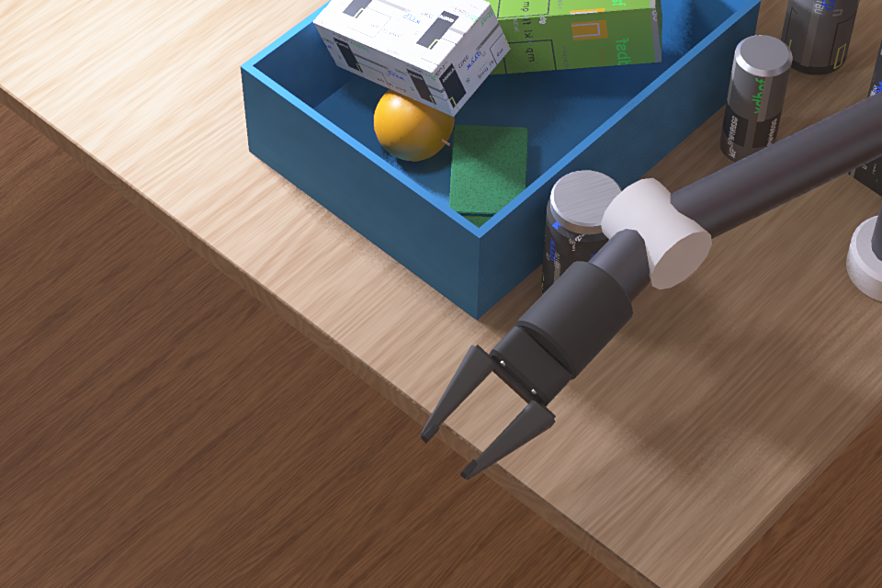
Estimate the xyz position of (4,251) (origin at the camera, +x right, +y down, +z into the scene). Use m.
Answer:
(-0.619, -0.060, 2.920)

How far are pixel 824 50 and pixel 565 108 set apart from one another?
26.2cm

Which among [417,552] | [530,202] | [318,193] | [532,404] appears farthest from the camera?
[417,552]

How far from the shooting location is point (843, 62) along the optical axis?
6.804 ft

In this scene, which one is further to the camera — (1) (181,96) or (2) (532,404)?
(1) (181,96)

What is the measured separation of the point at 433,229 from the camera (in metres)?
1.839

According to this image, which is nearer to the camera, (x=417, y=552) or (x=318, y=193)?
(x=318, y=193)

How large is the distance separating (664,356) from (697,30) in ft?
1.226

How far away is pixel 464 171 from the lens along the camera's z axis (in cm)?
194.6

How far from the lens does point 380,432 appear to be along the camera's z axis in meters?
2.738

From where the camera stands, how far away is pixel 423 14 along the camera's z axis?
1895mm

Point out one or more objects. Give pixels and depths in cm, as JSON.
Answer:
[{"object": "box", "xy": [416, 45], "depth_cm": 187.4}, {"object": "can", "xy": [755, 96], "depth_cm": 191.7}]

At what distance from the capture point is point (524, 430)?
166.7cm

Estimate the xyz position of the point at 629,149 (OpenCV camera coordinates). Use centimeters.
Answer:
(17.7, -13.5, 193.1)

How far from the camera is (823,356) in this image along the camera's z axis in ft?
6.113

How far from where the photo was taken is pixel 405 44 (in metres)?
1.880

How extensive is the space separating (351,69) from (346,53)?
0.027 m

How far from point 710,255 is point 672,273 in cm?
20.0
